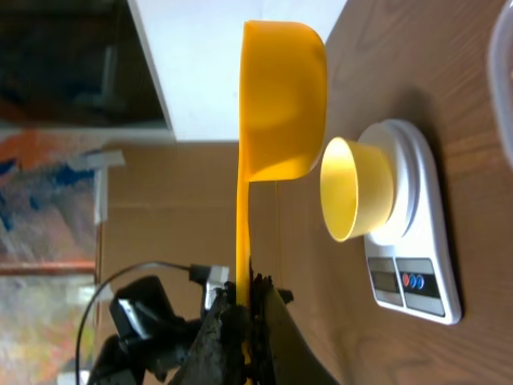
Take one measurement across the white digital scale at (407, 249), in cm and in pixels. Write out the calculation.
True size ~ 21.3 cm
Opposite edges: (384, 121), (419, 317)
Apparent size = sqrt((419 - 384)**2 + (317 - 121)**2) = 199 px
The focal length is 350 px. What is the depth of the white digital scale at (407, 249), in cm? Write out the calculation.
Distance = focal length * true size / apparent size = 350 * 21.3 / 199 = 37.5 cm
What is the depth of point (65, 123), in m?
1.206
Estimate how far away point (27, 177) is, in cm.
117.0
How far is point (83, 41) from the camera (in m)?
1.178
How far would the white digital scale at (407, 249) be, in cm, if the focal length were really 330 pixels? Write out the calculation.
Distance = focal length * true size / apparent size = 330 * 21.3 / 199 = 35.3 cm
